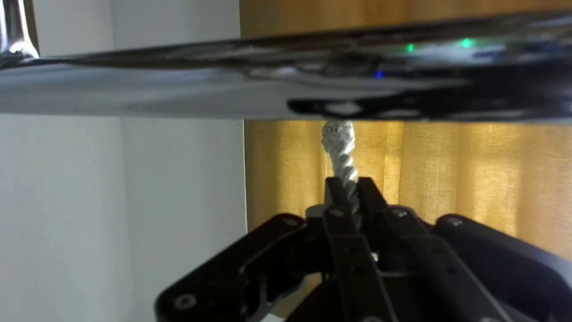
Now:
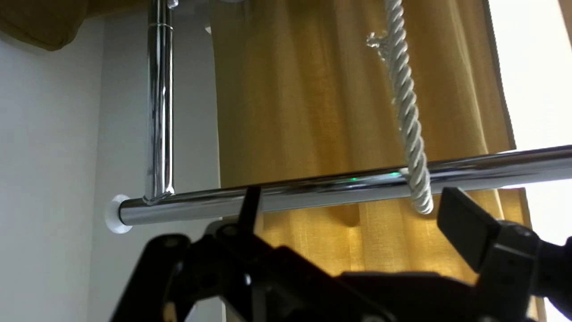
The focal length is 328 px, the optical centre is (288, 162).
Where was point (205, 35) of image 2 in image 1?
out of view
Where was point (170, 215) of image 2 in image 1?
[9, 104]
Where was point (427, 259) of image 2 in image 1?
[481, 159]
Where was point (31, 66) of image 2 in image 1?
out of view
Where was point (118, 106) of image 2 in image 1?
out of view
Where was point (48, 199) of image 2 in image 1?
[62, 53]
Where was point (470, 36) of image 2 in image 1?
out of view
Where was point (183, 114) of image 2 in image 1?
out of view
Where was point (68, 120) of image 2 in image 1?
out of view
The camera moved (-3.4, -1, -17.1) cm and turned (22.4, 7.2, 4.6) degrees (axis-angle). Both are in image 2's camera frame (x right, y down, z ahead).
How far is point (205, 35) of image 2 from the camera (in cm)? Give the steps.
In image 1: out of view, so can't triangulate
Estimated depth ≈ 155.3 cm
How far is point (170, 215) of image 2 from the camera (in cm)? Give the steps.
In image 1: (9, 104)
Lens distortion: small
With the camera's turn undone = (9, 104) rotated by (-22.4, -7.2, -4.6) degrees = (-78, 263)
Parallax in x = -78 - 170 = -248 px
Pixels from centre = -78 - 288 = -366 px
Depth = (focal length * move right - pixels from centre * move ahead) / parallax = (328 * (-3.4) - (-366) * (-17.1)) / (-248) = (-1115.2 - 6258.6) / (-248) = -7373.8 / (-248) = 29.7 cm
